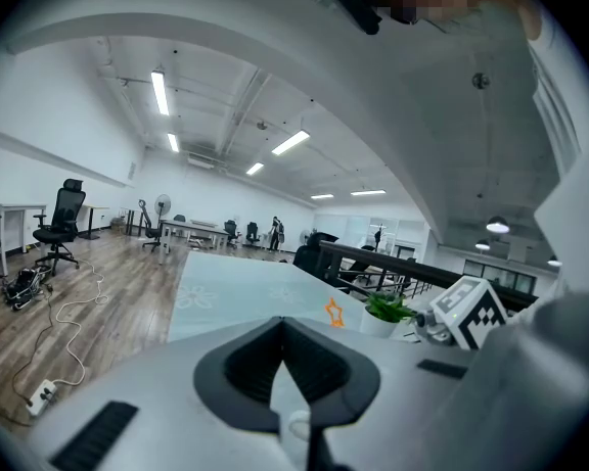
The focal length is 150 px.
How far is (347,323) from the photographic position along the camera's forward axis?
0.48 m

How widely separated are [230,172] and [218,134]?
1845mm

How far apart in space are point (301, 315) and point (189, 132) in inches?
217.60

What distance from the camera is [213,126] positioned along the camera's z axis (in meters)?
3.36

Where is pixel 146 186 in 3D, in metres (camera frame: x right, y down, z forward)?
(-4.925, -1.724, 3.790)

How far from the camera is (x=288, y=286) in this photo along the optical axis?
72.8 cm

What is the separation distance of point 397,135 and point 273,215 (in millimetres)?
5401

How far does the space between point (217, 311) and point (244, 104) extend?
387.2cm

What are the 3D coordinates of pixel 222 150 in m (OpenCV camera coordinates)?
(-2.559, -3.111, 4.863)

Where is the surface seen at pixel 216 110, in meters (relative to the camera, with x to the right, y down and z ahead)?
(-1.744, -2.915, 2.755)

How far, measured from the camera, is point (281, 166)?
5.74 metres

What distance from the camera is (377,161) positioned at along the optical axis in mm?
4089

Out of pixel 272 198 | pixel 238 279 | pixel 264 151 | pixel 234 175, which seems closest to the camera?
pixel 238 279

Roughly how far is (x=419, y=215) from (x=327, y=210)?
3.49 metres

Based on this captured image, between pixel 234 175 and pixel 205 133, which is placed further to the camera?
pixel 234 175

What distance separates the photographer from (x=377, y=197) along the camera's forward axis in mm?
5524

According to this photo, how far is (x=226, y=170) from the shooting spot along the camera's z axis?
531.6cm

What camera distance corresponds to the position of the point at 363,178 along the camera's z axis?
5.26m

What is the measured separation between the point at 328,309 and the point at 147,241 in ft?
14.71

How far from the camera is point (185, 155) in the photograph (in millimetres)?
4494

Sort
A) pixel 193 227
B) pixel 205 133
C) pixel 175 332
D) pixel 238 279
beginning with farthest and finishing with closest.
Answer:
pixel 205 133 > pixel 193 227 > pixel 238 279 > pixel 175 332

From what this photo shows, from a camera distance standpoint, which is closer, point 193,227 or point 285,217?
point 193,227

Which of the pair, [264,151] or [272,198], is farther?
[272,198]
